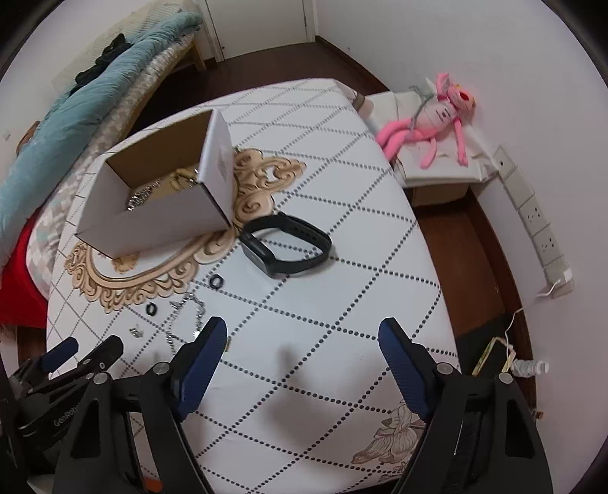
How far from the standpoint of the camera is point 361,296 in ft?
0.609

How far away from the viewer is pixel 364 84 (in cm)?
105.6

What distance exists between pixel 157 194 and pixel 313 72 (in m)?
1.457

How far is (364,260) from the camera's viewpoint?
197 mm

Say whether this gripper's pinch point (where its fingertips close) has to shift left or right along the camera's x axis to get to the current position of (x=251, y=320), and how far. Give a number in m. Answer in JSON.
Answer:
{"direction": "left", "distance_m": 0.043}

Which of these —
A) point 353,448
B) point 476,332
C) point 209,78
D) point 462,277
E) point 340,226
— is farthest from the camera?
point 209,78

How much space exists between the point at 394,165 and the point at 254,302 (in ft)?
1.816

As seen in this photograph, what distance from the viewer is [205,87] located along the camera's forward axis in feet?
4.094

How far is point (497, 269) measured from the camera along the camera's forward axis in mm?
562

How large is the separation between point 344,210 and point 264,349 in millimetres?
143

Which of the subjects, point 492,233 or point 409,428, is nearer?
point 409,428

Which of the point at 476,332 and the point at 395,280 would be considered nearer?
the point at 395,280

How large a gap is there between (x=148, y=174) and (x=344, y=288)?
0.290m

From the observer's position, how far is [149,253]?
0.729 feet

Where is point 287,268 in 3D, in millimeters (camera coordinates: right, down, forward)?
(-12, 8, 183)

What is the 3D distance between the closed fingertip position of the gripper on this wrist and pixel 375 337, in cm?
7.6

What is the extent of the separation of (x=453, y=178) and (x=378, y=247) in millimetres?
511

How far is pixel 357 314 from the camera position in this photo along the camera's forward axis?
180 millimetres

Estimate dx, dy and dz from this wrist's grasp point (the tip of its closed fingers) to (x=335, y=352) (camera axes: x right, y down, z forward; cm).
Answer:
(2.5, 3.7, 4.2)

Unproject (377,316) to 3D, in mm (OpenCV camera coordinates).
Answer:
(61, 47, 178)

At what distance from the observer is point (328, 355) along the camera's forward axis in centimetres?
17.0

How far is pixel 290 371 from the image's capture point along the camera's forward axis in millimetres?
168

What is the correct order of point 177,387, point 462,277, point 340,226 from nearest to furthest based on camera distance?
point 177,387 < point 340,226 < point 462,277

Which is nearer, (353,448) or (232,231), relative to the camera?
(353,448)

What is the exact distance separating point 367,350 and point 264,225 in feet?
0.439

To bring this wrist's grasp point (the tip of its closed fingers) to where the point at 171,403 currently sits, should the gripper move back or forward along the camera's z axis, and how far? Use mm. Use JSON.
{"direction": "back", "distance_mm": 72}

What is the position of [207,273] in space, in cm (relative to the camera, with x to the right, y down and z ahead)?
(-8.8, 1.4, 20.6)
